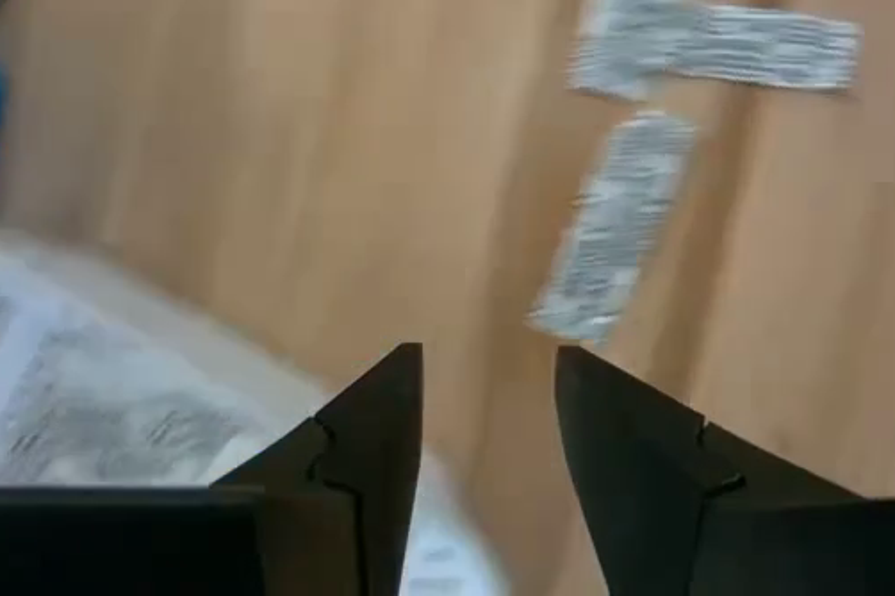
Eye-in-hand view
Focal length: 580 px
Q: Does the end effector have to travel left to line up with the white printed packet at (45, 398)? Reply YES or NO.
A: YES
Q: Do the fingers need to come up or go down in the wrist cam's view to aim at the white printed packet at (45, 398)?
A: down
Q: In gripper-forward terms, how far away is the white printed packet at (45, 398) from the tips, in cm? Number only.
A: 8.4
